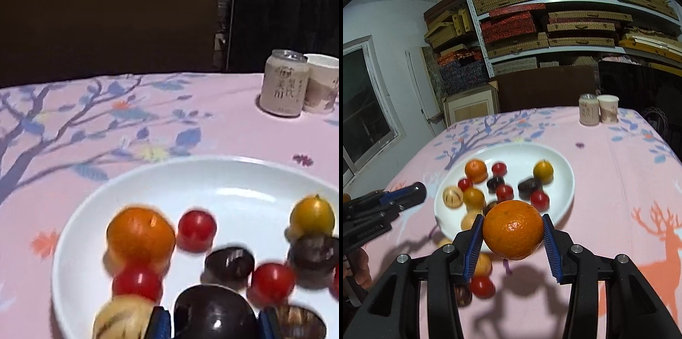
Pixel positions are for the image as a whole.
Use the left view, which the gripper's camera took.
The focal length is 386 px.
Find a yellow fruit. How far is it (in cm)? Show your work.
Pixel: (312, 215)
Endpoints: (289, 217), (334, 213)
Apparent size = √((334 - 289)² + (217 - 213)²) = 45 px
Real size ≈ 3.7 cm
Distance = focal length · real size / apparent size = 386 · 3.7 / 45 = 31.7 cm
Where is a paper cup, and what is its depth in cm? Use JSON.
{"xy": [325, 84], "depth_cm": 54.1}
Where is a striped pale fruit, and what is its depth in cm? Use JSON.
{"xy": [122, 327], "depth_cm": 19.2}
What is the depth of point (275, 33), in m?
1.229
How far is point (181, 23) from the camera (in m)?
1.201
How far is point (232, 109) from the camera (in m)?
0.547
